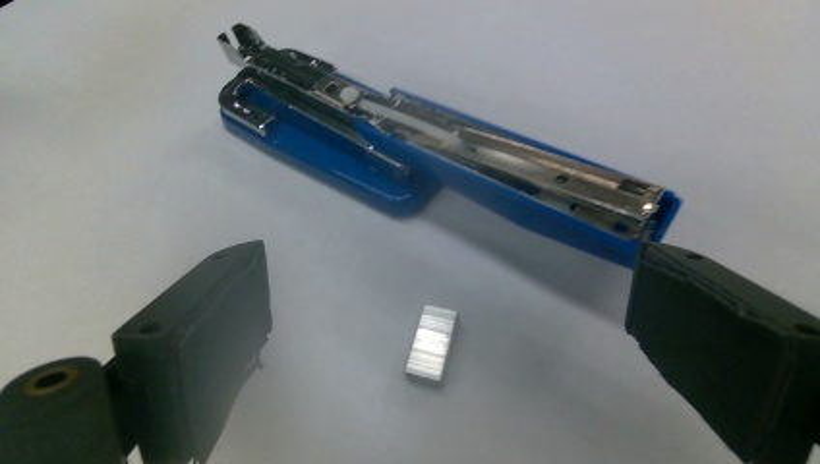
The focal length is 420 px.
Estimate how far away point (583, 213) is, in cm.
12.3
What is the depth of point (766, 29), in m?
0.200
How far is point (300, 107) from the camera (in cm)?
19.1
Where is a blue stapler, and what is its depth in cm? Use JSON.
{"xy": [387, 145], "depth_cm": 16.3}
